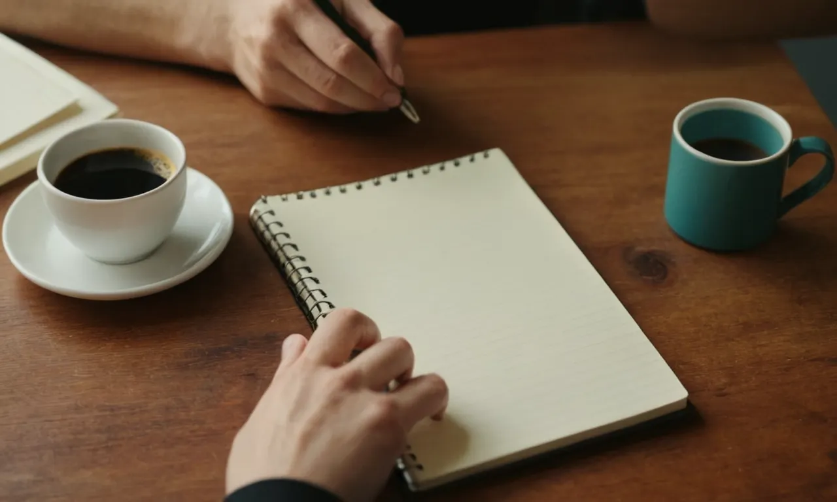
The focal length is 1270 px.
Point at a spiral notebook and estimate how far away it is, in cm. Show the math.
Location: (475, 310)
Endpoints: (267, 196), (635, 423)
Size in pixels = sqrt((635 - 267)^2 + (423 - 196)^2) = 432 px
Actual size: about 22.6 cm
Distance = focal length * actual size / size in pixels = 1270 * 22.6 / 432 = 66.4 cm
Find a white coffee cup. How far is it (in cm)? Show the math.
Location: (119, 214)
Endpoints: (96, 122), (135, 261)
Size in pixels = sqrt((135 - 96)^2 + (261 - 122)^2) = 144 px
Actual size: about 7.5 cm
Distance = focal length * actual size / size in pixels = 1270 * 7.5 / 144 = 66.1 cm
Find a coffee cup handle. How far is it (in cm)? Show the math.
Location: (813, 182)
Endpoints: (781, 217), (820, 138)
Size in pixels = sqrt((820 - 781)^2 + (217 - 138)^2) = 88 px
Actual size: about 4.8 cm
Distance = focal length * actual size / size in pixels = 1270 * 4.8 / 88 = 69.3 cm
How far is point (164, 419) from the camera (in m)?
0.61
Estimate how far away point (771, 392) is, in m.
0.62
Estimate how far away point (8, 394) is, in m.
0.62
